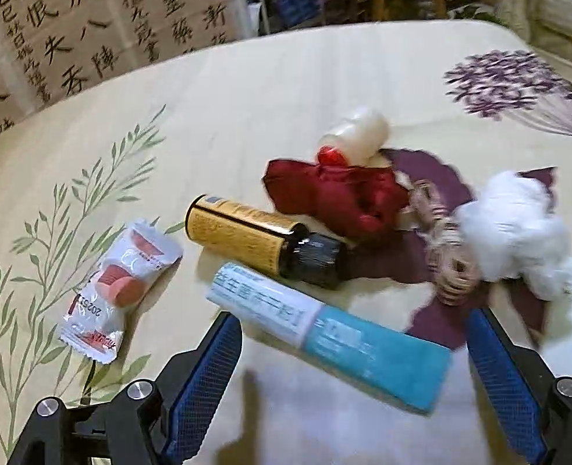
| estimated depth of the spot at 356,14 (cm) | 107.3 |
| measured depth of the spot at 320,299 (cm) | 13.7 |
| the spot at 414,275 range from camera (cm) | 13.4 |
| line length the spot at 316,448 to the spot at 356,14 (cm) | 130.0 |
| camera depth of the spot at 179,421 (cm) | 7.2 |
